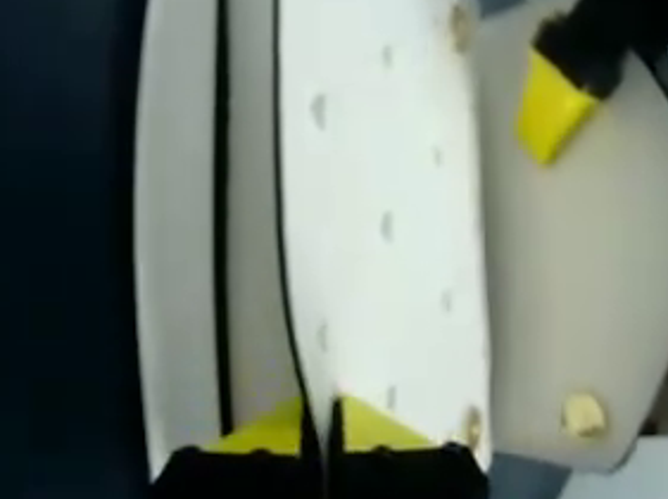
Estimate the distance between the camera and the point at (536, 207). (Unit: meters) Tell me briefly.
Around 0.182 m.
Is the point at (369, 93) less than 0.24 m from the camera?
Yes
Between the point at (536, 207) and the point at (193, 374), how far is it? (Unit: meters) Tell me briefly.
Best guess: 0.135 m.
Need depth of the point at (72, 379) from the camera. (Unit: meters) Tell me briefly.
0.118 m from the camera.
What distance is there between the point at (72, 379) and the point at (595, 24)? (Unit: meters) Tell me briefly.
Looks like 0.191 m.
Estimate the distance between the camera and the point at (193, 374). (Unit: meters) Tell me briefly.
That's 0.139 m.
What distance separates the point at (595, 24) from the camera? (Unit: meters) Tell me briefly.
Roughly 0.140 m from the viewpoint.
